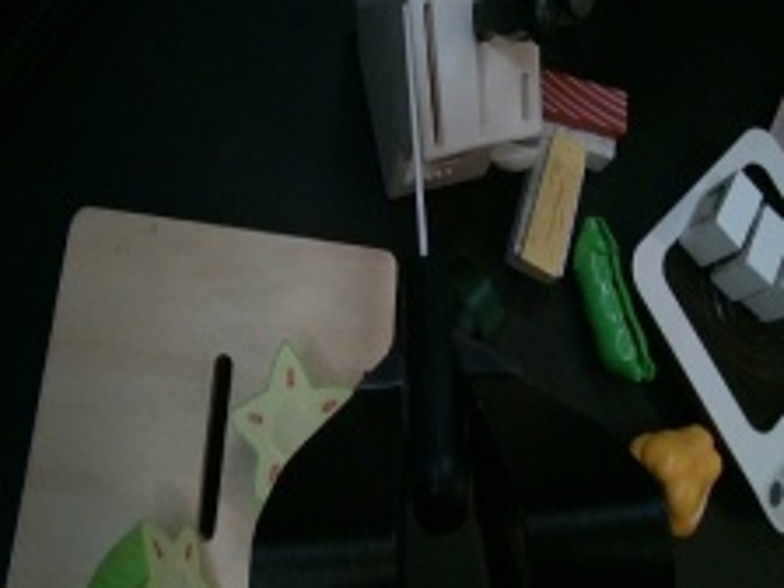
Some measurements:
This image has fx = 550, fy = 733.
Question: gripper aperture needed for the green vegetable located at (603,299), in centimeters? Leave out the unit.
Answer: 3.3

Question: Which one's nearer, the green vegetable located at (603,299) or the wooden board located at (180,351)?
Answer: wooden board

Question: depth from camera for the holder located at (456,64)
Use centimeters. Leave out the unit.
Answer: 26.4

